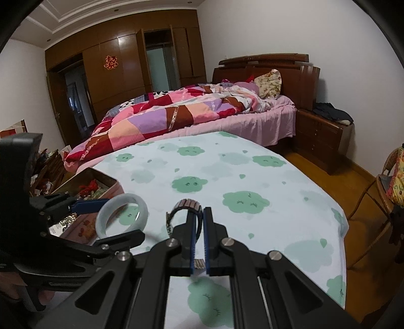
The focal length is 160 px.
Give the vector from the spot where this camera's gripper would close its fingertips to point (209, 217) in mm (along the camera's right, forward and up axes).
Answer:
(8, -26, 6)

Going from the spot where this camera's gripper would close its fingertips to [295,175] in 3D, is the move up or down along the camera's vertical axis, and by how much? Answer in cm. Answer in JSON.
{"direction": "up", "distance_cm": 3.1}

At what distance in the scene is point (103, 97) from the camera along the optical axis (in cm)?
251.3

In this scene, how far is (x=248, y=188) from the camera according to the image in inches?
9.57

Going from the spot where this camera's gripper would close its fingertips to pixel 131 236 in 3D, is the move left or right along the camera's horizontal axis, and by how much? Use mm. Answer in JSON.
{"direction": "left", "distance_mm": 63}

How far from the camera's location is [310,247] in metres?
0.133

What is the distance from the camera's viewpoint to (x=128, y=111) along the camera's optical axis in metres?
1.075

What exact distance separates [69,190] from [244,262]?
379 mm

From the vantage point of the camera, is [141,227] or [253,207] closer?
[141,227]

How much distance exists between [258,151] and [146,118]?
81.6 centimetres

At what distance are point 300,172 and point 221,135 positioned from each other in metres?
0.233

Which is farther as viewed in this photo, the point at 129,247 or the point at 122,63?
the point at 122,63

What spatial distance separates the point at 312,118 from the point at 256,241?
1.418 m

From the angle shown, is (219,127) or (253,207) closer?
(253,207)

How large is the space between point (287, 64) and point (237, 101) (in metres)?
0.904

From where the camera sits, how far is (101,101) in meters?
2.525

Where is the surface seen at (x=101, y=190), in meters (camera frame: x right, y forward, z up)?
(-0.209, 0.289, -0.039)

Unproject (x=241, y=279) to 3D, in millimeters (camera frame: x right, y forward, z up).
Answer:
(19, 51, -44)

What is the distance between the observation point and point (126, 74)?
8.138 ft

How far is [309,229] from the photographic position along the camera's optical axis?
15.3 cm

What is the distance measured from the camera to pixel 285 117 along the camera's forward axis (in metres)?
1.175

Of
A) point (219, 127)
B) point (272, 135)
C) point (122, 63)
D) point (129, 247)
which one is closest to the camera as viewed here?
point (129, 247)

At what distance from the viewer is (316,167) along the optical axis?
114.7cm

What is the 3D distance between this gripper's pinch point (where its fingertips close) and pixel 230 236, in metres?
0.079

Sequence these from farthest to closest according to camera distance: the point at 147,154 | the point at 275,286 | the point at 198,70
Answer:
the point at 198,70 > the point at 147,154 > the point at 275,286

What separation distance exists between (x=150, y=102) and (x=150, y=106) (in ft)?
0.154

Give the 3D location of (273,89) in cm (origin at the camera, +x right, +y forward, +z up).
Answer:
(78.5, 129.6, 86.2)
